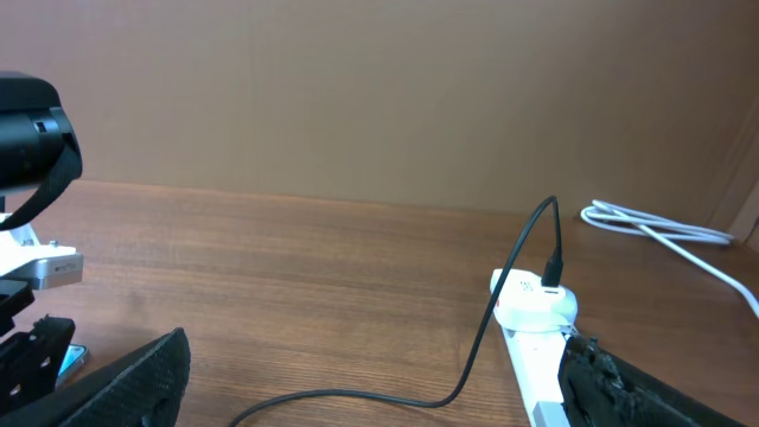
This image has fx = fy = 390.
The socket at pixel x=534, y=319, left or right of the fingertips, and how much? Reply in plain English. Answer: Just about 13.9 centimeters right.
